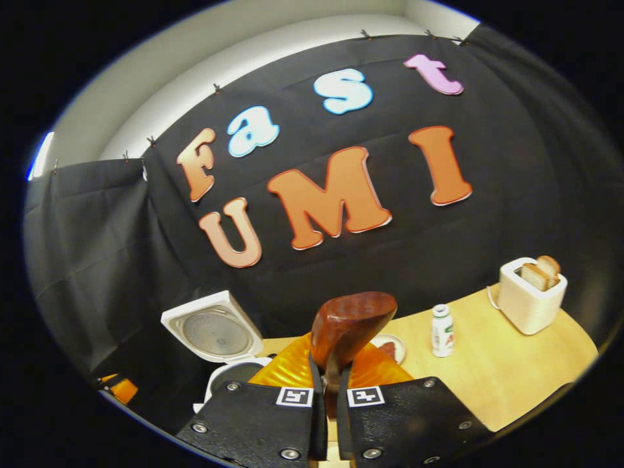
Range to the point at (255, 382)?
Its depth is about 75 mm.
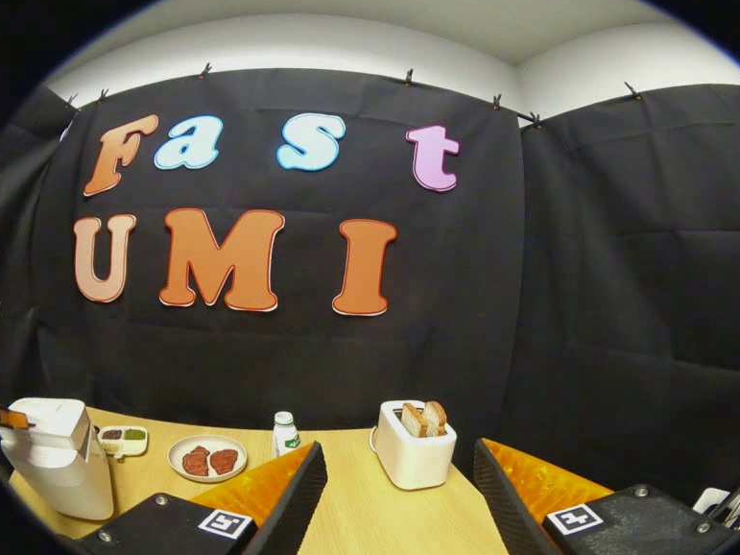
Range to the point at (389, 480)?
Its depth is about 517 mm.
